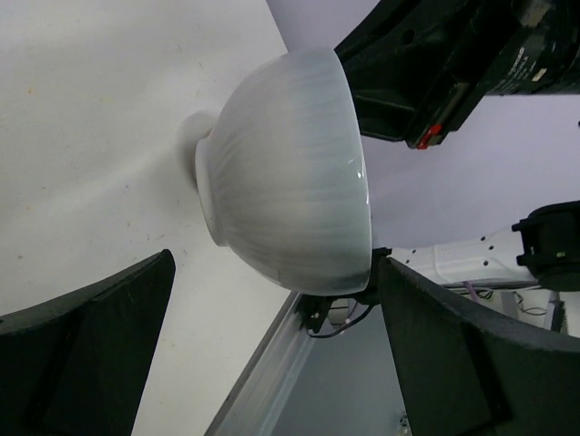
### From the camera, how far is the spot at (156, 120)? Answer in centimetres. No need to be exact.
43 centimetres

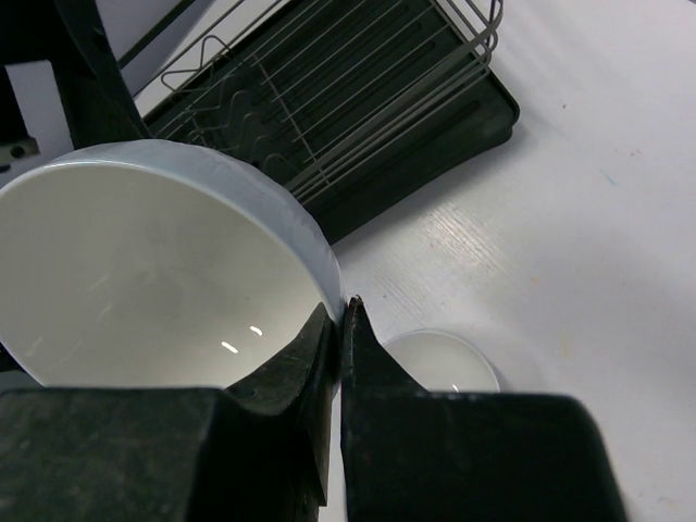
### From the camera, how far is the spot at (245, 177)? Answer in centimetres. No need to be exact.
12 centimetres

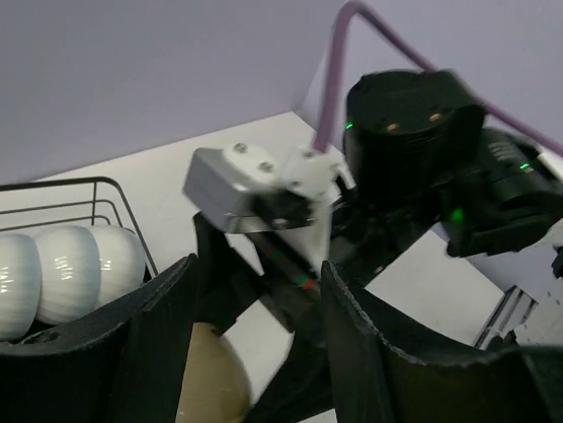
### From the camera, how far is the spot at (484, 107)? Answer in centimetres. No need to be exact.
21 centimetres

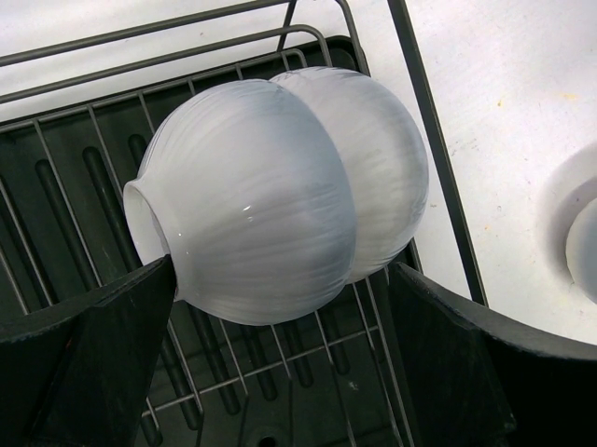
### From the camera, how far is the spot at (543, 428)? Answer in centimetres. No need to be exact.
6 centimetres

